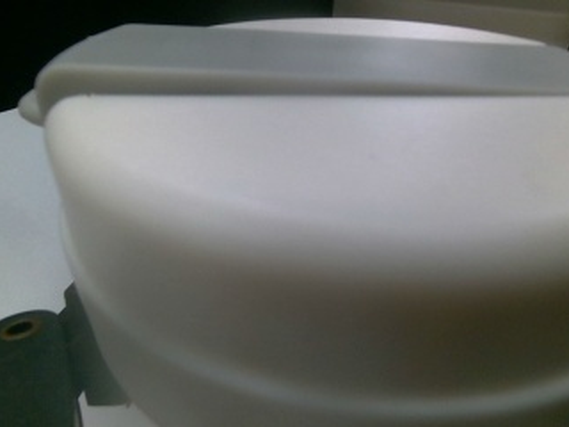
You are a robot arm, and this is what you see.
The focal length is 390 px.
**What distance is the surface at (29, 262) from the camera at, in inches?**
7.8in

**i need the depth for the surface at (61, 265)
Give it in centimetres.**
19.5cm

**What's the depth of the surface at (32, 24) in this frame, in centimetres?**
67.7cm

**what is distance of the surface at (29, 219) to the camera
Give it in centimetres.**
22.9cm

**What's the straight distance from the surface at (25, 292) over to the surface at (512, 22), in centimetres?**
133.5cm

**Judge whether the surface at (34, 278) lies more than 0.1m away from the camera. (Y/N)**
Y

